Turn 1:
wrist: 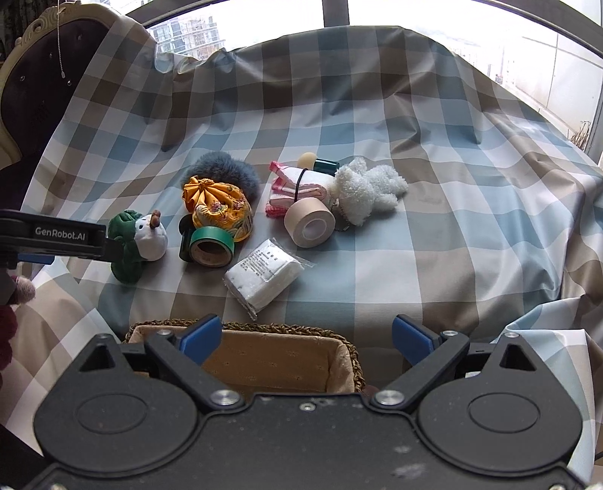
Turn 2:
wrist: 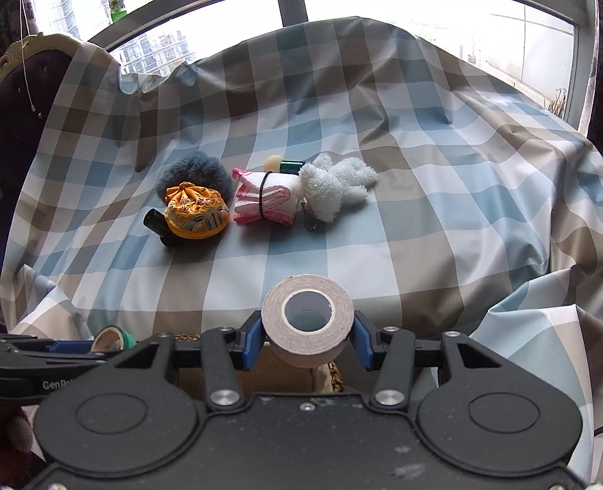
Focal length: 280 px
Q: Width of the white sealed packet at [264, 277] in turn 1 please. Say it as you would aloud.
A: Six centimetres.
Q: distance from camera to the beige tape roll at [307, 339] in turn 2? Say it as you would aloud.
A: Thirteen centimetres.
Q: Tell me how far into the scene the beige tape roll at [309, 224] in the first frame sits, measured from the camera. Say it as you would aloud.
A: Twenty-eight centimetres.
